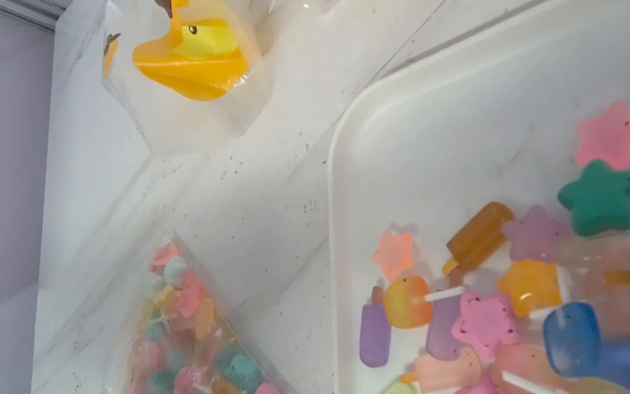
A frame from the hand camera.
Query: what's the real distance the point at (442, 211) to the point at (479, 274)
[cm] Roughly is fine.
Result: 3 cm
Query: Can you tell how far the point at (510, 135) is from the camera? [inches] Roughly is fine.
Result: 7 in
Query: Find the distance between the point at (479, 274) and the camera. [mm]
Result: 180 mm
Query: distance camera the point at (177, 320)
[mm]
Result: 311 mm
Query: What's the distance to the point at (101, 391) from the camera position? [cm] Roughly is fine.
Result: 42 cm
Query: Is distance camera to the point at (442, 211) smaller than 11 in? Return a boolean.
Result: true
